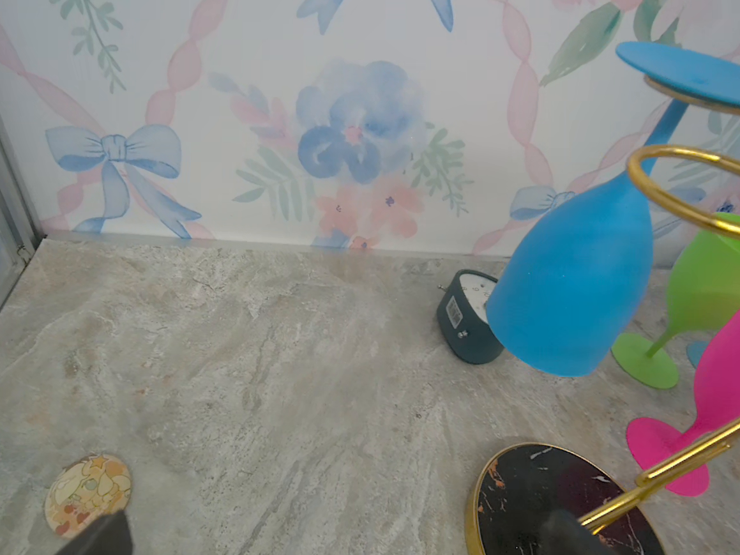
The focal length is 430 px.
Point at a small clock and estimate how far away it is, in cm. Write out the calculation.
Pixel: (469, 336)
Endpoints: (464, 269), (473, 363)
Size in the image = √((473 − 464)² + (363 − 269)²) = 94 px
Real size ≈ 9.6 cm
Distance = focal length × real size ÷ size in the image = 430 × 9.6 ÷ 94 = 43.9 cm
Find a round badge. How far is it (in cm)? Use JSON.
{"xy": [90, 491], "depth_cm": 32.5}
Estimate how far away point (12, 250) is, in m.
0.520
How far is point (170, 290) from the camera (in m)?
0.479
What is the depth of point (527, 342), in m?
0.276
